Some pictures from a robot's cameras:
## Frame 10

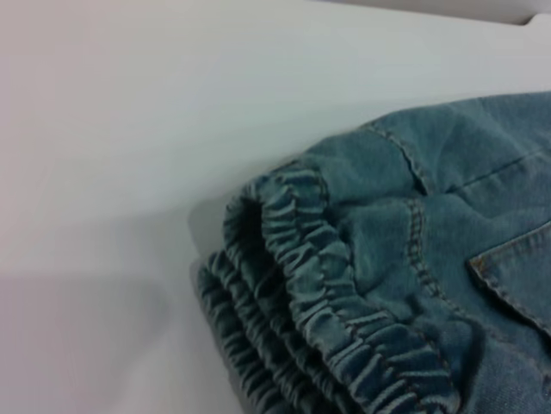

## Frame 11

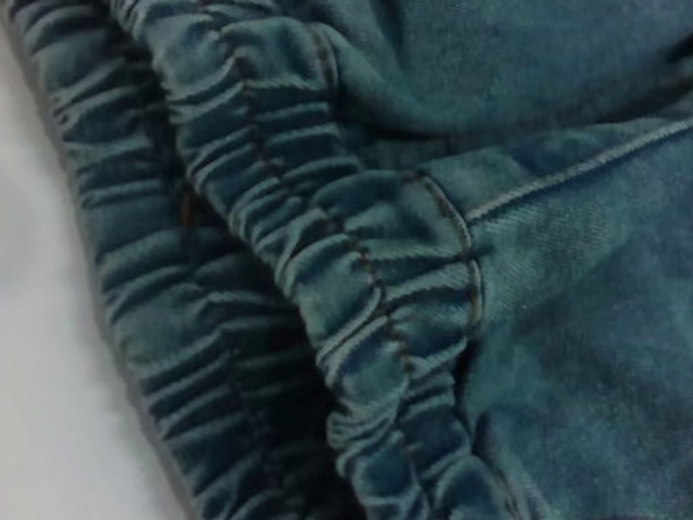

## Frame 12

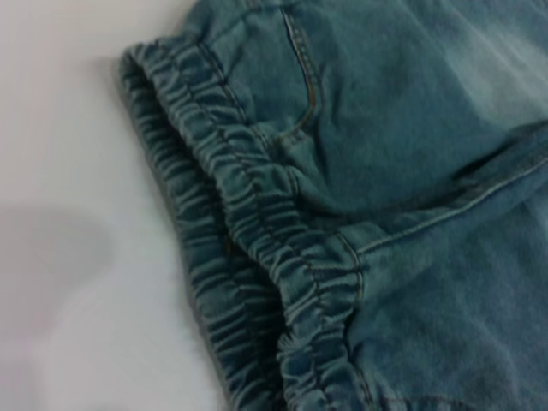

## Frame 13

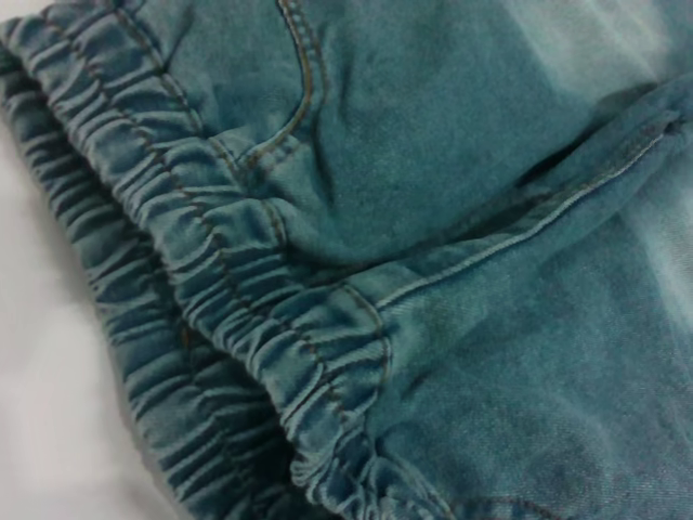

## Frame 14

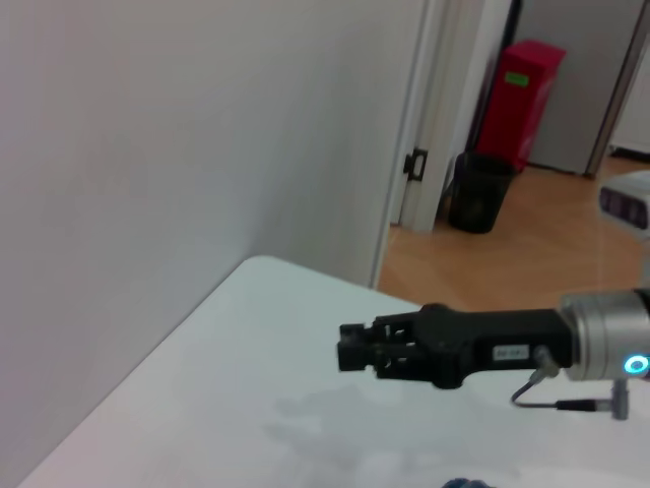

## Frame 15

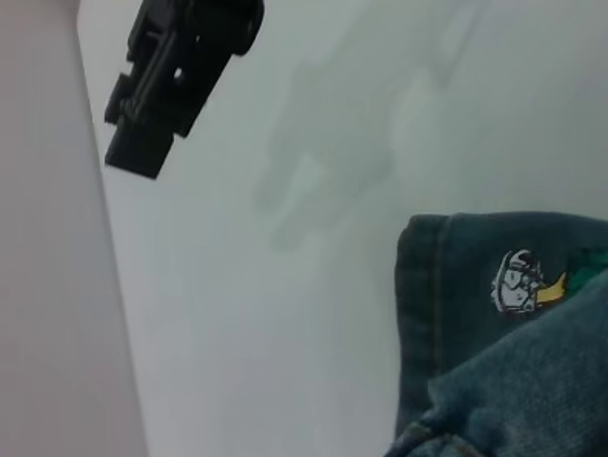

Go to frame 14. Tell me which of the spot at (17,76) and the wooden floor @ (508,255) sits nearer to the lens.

the spot at (17,76)

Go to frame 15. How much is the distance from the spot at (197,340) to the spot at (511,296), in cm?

roughly 19.4 centimetres

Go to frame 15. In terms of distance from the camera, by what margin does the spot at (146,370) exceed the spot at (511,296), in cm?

roughly 15.9 centimetres

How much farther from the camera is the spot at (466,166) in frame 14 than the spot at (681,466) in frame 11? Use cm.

205.2 centimetres

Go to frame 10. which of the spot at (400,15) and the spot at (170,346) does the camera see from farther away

the spot at (400,15)

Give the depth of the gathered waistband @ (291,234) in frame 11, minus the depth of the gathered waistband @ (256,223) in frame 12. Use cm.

-4.0 centimetres

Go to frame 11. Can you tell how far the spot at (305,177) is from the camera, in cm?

roughly 21.0 centimetres

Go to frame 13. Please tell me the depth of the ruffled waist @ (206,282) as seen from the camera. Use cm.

roughly 20.0 centimetres

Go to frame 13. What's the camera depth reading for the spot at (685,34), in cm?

roughly 44.5 centimetres

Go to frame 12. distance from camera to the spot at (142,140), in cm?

roughly 24.7 centimetres

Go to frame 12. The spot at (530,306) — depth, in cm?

roughly 32.0 centimetres

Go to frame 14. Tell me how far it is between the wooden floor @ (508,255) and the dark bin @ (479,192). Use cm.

roughly 24.7 centimetres

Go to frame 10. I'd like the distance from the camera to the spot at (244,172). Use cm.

roughly 27.8 centimetres

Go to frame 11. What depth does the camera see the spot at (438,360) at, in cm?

roughly 20.8 centimetres

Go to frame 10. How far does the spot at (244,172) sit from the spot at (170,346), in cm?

roughly 10.2 centimetres

